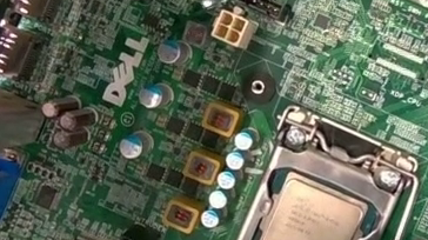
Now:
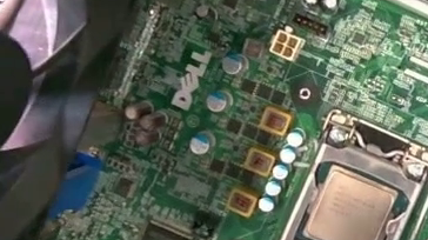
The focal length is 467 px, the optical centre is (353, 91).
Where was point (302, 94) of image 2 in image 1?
[255, 88]
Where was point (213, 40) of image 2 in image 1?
[151, 24]
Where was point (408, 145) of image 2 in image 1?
[380, 148]
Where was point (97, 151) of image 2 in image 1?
[14, 154]
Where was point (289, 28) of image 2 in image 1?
[239, 9]
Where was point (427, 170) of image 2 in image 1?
[403, 178]
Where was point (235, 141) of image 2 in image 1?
[177, 143]
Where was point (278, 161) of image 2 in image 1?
[223, 167]
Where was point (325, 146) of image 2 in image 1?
[280, 149]
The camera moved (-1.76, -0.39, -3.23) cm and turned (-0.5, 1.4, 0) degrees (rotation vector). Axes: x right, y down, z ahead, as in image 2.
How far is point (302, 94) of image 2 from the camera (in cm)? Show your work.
In image 1: (255, 88)
Lens distortion: small
Without the rotation = (255, 88) rotated by (0.5, -1.4, 0) degrees = (243, 84)
Shift in x = 243 - 302 = -59 px
Pixels from centre = 243 - 353 = -110 px
Depth = (focal length × move right - pixels from centre × move ahead) / shift = (467 × (-1.76) - (-110) × (-3.23)) / (-59) = (-821.92 - 355.3) / (-59) = -1177.22 / (-59) = 20.0 cm
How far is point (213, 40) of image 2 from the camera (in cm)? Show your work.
In image 1: (151, 24)
Lens distortion: small
Without the rotation = (151, 24) rotated by (0.5, -1.4, 0) degrees = (137, 19)
Shift in x = 137 - 213 = -76 px
Pixels from centre = 137 - 353 = -216 px
Depth = (focal length × move right - pixels from centre × move ahead) / shift = (467 × (-1.76) - (-216) × (-3.23)) / (-76) = (-821.92 - 697.68) / (-76) = -1519.6 / (-76) = 20.0 cm
